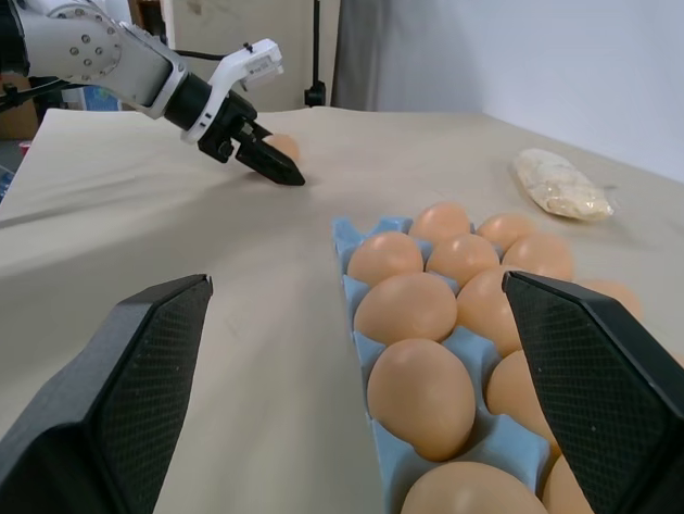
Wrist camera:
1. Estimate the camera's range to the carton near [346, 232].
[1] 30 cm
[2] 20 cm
[1] 30 cm
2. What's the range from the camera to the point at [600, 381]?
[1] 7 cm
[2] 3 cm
[1] 7 cm
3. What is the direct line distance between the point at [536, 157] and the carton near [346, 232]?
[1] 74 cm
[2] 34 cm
[2] 34 cm
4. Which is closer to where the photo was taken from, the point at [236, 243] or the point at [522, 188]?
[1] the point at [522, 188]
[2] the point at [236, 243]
[2] the point at [236, 243]
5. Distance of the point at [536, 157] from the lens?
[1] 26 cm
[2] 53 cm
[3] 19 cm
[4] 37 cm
[2] 53 cm
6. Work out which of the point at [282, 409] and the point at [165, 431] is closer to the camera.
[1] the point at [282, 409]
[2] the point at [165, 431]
[2] the point at [165, 431]
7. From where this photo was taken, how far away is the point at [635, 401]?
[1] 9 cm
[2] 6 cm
[2] 6 cm
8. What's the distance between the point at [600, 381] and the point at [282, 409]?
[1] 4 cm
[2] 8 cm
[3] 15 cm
[3] 15 cm
